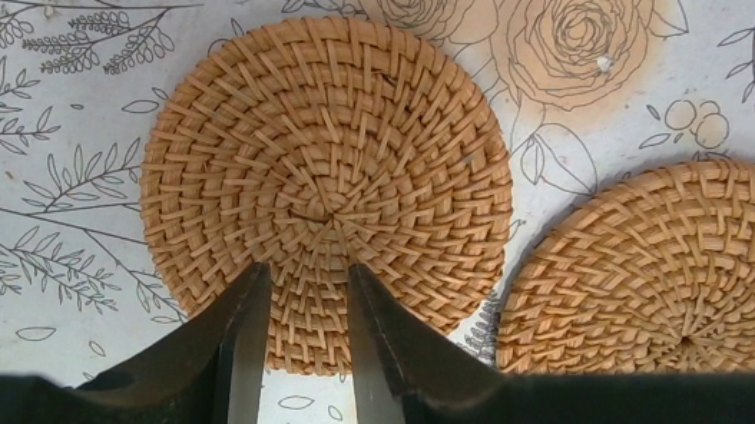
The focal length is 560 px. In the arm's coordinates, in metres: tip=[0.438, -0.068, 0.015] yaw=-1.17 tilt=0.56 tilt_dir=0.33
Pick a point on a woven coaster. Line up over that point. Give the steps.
Woven coaster: at (327, 143)
Going straight down, the gripper lands at: (305, 271)
Error right in the image ~ 0.005 m
Error up in the image ~ 0.036 m
Image right, in the arm's axes = (cos(yaw), sin(yaw)) = (cos(-1.17), sin(-1.17)) = (0.390, -0.921)
Image up, in the arm's axes = (-sin(yaw), cos(yaw)) = (0.921, 0.390)
Move = error right * image right + error up * image up = 0.005 * (0.390, -0.921) + 0.036 * (0.921, 0.390) = (0.035, 0.009) m
Goal = tip + move = (0.438, -0.068) + (0.035, 0.009) = (0.473, -0.059) m
Distance to move = sqrt(0.035**2 + 0.009**2) = 0.036 m
Lined up already (within 0.02 m)? 0.036 >= 0.02, so no
